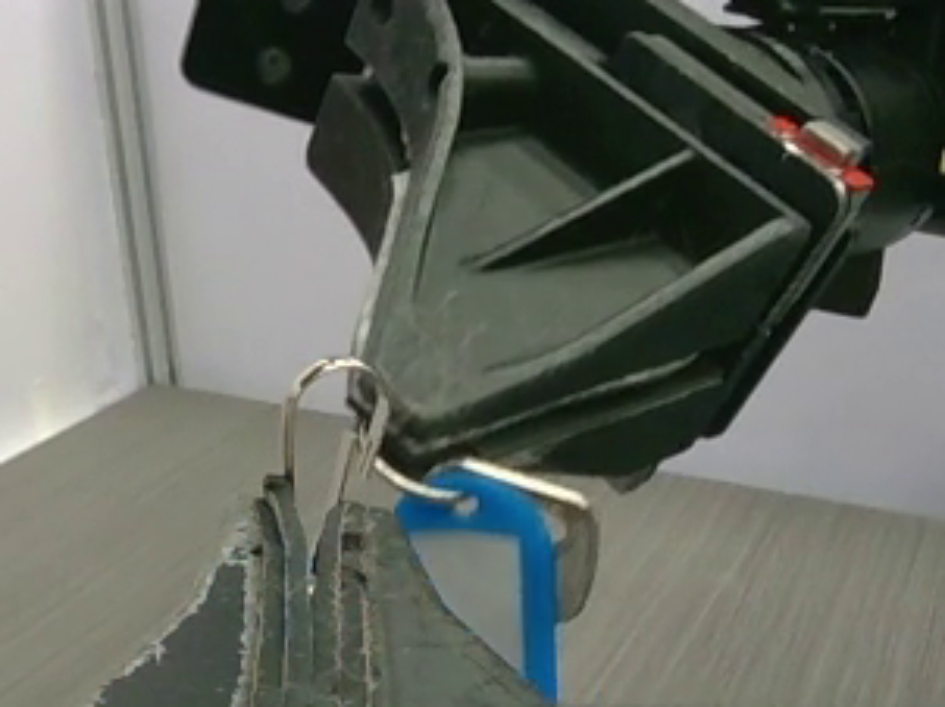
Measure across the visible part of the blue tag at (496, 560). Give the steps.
True span ~ 2.8 cm
Endpoints: (448, 471), (558, 674)
Span in the image = sqrt((558 - 448)**2 + (674 - 471)**2) = 231 px
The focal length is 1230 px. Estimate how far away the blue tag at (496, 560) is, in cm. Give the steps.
Depth = focal length * true span / span in the image = 1230 * 2.8 / 231 = 14.9 cm
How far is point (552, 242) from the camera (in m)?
0.188
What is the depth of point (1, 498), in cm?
90.1
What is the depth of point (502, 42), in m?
0.224
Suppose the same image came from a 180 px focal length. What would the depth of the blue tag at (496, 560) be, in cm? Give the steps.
Depth = focal length * true span / span in the image = 180 * 2.8 / 231 = 2.2 cm
